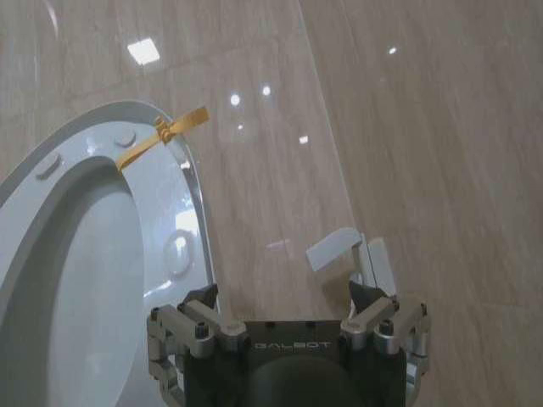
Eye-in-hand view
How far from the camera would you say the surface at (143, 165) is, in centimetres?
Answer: I'd estimate 37.0 centimetres.
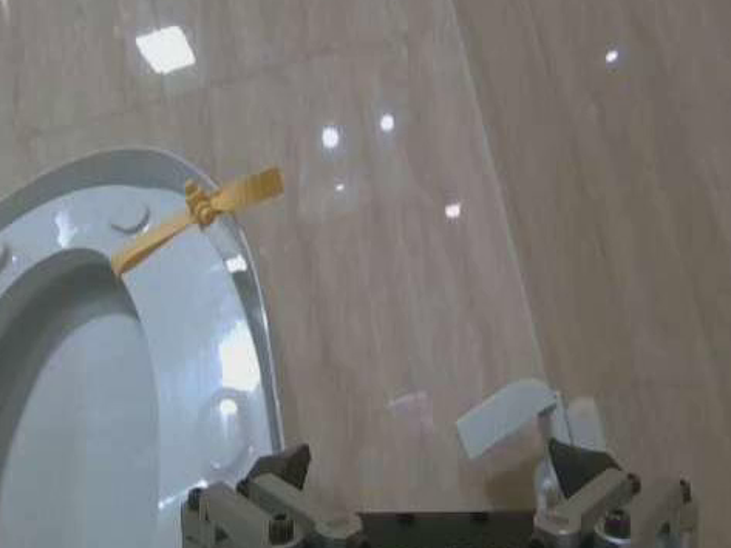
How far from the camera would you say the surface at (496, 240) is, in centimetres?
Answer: I'd estimate 70.8 centimetres.
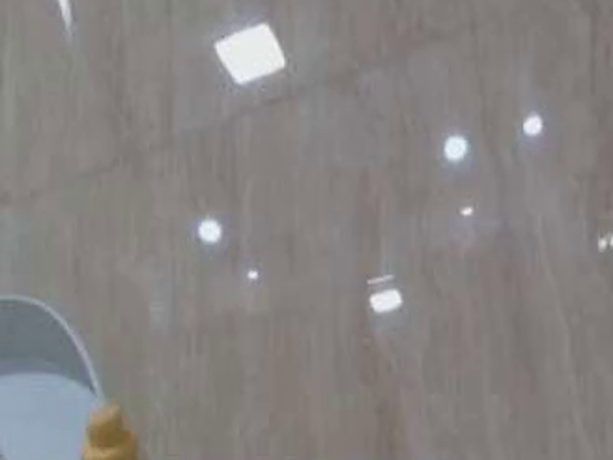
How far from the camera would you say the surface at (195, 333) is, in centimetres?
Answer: I'd estimate 47.4 centimetres.
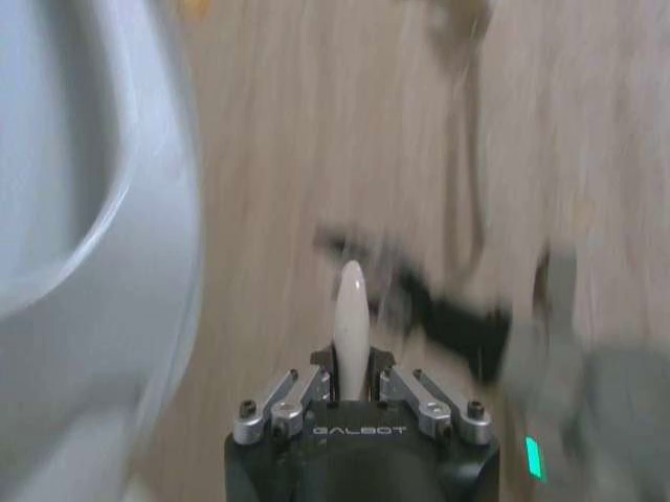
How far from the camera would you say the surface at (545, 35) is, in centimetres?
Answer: I'd estimate 58.0 centimetres.
